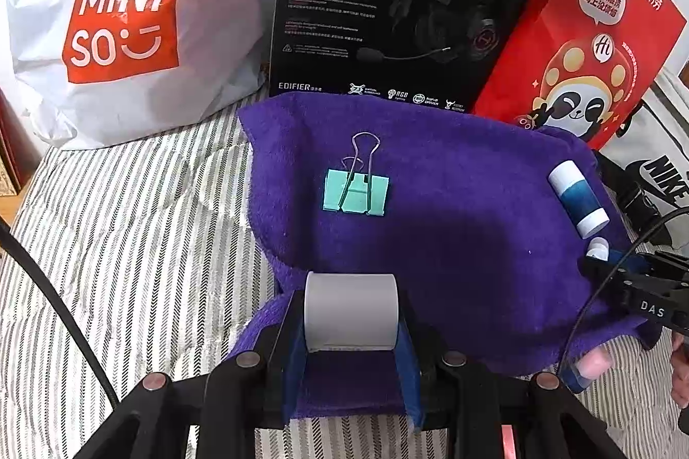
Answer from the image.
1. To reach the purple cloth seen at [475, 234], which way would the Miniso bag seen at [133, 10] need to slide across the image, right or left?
right
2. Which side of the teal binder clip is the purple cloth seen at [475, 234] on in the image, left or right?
right
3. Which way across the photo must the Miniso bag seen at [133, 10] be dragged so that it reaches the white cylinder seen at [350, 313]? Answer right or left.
right
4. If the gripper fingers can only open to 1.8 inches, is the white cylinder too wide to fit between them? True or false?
false
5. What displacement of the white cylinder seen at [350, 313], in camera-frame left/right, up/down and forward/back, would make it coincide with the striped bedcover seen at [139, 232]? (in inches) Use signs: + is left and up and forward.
(5.6, 0.9, 3.1)
